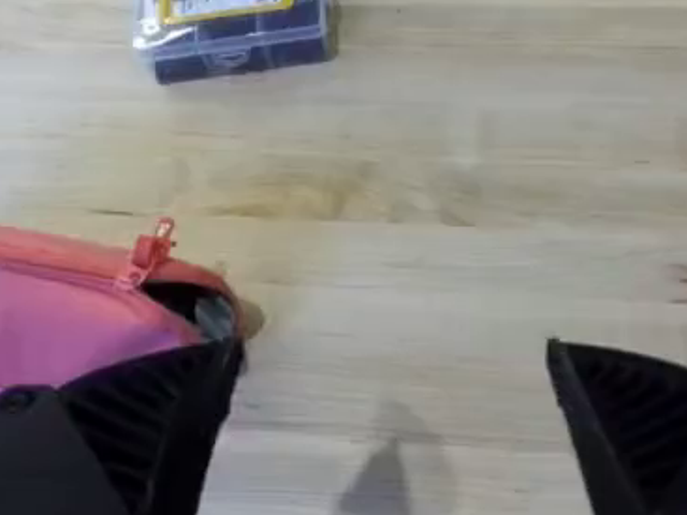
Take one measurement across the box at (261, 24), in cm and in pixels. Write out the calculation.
True size ~ 13.4 cm
Endpoints: (137, 24), (330, 24)
Size in pixels = 330 - 137 = 193 px
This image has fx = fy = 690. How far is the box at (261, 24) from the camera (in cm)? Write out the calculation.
Depth = focal length * true size / size in pixels = 690 * 13.4 / 193 = 47.9 cm
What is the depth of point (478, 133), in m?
0.46
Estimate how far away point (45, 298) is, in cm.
34.6
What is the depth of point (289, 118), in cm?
47.6
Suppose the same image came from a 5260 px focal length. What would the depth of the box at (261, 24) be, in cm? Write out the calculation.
Depth = focal length * true size / size in pixels = 5260 * 13.4 / 193 = 365.2 cm
